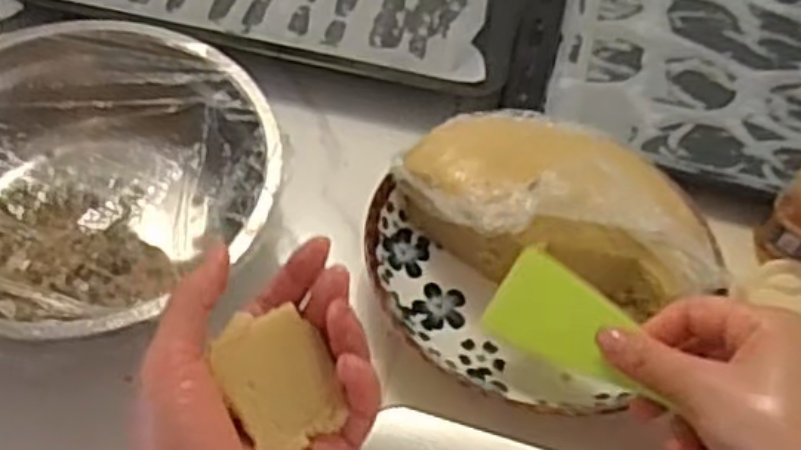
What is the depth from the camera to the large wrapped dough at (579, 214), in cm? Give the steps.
Edges: (391, 172), (722, 256)
True size across the view: about 19.4 cm
Size in pixels = sqrt((722 - 391)^2 + (256 - 172)^2) = 341 px
Focal length: about 900 px
Depth = focal length * true size / size in pixels = 900 * 19.4 / 341 = 51.2 cm
